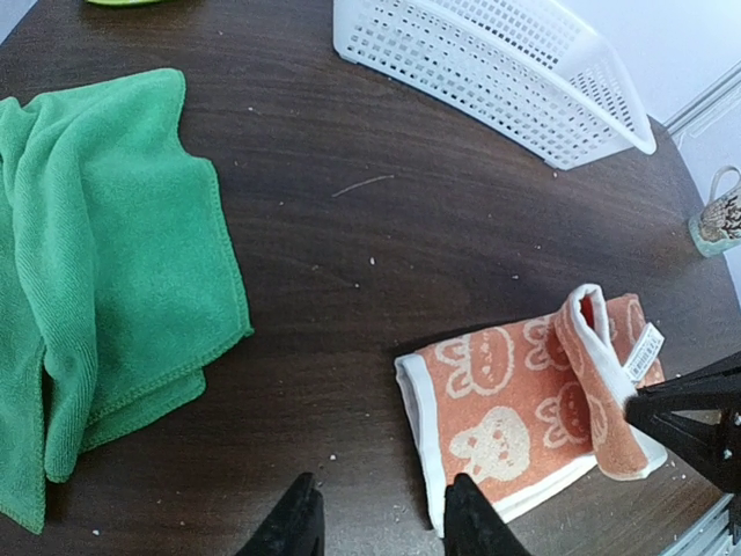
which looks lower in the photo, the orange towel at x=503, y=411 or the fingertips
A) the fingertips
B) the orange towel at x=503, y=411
A
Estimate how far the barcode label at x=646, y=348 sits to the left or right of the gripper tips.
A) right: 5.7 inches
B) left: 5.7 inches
A
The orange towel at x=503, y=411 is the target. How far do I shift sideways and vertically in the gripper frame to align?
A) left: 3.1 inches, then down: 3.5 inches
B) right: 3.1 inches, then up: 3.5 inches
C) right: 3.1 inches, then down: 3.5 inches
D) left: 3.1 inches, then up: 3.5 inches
C
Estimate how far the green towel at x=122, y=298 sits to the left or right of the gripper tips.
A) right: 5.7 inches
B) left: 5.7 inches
B
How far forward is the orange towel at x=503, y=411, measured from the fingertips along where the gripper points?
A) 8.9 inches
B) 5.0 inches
B
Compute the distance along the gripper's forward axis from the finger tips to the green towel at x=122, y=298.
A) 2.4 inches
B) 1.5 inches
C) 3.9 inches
C
